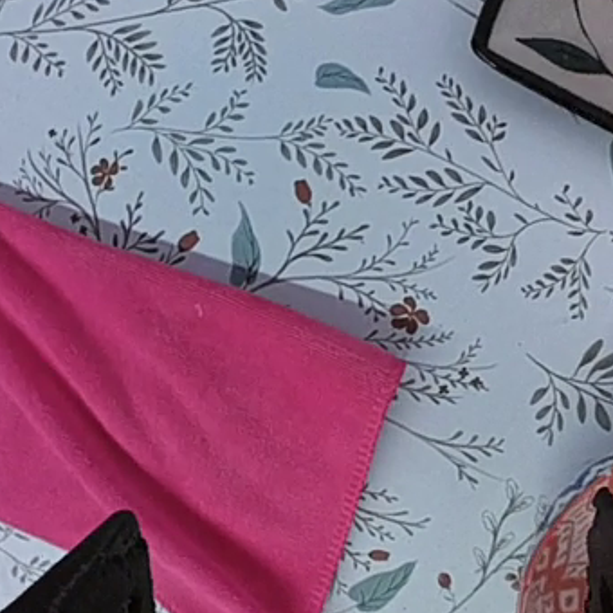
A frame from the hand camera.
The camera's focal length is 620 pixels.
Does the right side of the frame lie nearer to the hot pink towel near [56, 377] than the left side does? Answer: no
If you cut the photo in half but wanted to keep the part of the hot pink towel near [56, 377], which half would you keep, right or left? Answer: left
